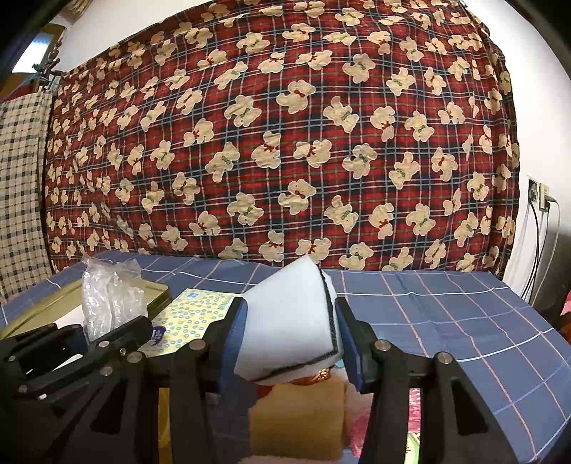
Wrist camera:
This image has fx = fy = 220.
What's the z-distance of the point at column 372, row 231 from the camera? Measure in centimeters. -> I'd estimate 44.2 cm.
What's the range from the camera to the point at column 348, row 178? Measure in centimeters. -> About 40.9 cm from the camera.
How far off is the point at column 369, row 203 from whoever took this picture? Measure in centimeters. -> 42.6 cm.
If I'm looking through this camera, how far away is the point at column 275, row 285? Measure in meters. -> That's 0.118 m.
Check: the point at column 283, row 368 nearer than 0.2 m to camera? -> Yep
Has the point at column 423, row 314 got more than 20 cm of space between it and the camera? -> Yep
